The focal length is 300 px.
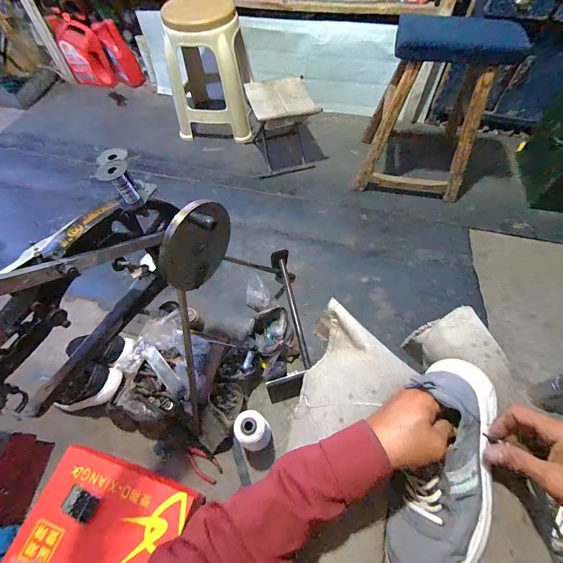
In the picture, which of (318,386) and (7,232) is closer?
(318,386)

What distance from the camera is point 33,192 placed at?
1.061 meters

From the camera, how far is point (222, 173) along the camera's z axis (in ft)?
3.839

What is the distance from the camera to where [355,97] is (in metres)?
1.340

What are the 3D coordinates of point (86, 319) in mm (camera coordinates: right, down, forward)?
(-565, 111, 884)

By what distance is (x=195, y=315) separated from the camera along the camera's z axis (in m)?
0.810

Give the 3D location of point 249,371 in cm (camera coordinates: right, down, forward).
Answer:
(-7.9, 22.6, 76.6)

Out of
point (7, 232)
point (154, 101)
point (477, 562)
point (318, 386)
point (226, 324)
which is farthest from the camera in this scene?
point (154, 101)

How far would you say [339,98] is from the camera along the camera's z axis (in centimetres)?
135.6

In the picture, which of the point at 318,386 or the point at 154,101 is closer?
the point at 318,386

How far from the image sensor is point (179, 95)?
113.7 centimetres

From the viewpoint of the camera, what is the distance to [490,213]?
41.31 inches

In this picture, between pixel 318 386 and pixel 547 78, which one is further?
pixel 547 78

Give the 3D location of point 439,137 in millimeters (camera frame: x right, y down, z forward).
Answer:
(613, -557, 1173)

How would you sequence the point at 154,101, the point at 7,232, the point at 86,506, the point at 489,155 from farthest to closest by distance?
the point at 154,101
the point at 489,155
the point at 7,232
the point at 86,506

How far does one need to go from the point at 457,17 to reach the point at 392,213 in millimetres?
664

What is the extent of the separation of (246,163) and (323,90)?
1.709 feet

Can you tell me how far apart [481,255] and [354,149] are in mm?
640

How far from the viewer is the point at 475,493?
31.9cm

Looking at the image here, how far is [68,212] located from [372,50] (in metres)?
1.304

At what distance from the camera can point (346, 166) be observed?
1.217m

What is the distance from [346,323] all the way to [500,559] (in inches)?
11.65

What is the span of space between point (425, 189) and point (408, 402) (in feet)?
3.183
